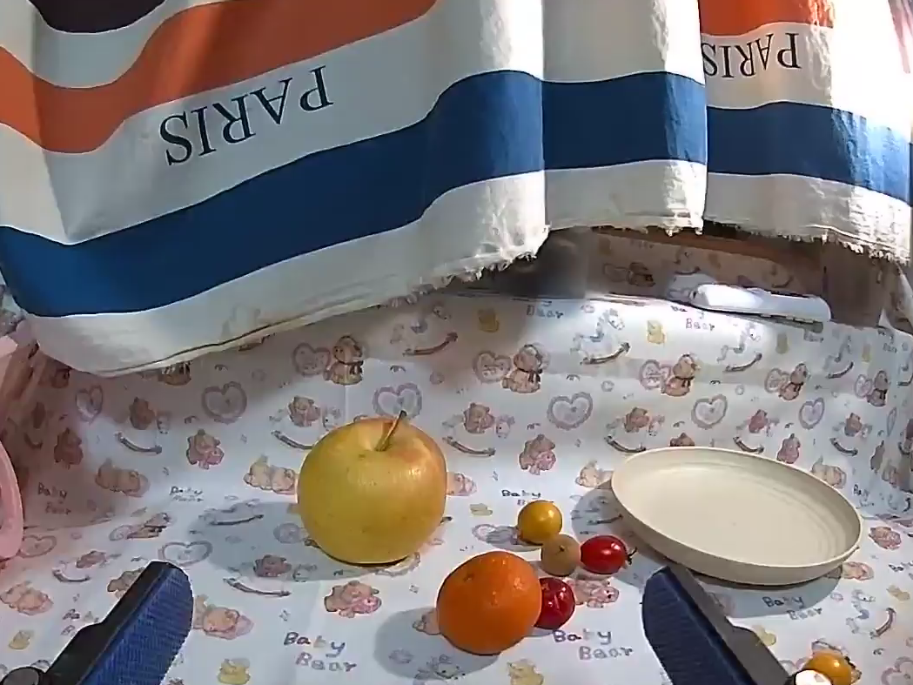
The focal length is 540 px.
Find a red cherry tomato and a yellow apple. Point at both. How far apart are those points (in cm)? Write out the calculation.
Red cherry tomato: at (558, 599), depth ~ 24.6 cm
Yellow apple: at (370, 497), depth ~ 28.2 cm
Offset in the image plane ~ 10.6 cm
Depth offset = 28.2 - 24.6 = 3.6 cm
Total distance = sqrt(offset in the image plane**2 + depth offset**2) = sqrt(10.6**2 + 3.6**2) = 11.2 cm
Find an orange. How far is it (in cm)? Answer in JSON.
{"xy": [491, 594], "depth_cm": 22.1}
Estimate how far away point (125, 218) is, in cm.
31.0
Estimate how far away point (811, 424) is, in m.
0.41
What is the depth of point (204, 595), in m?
0.27
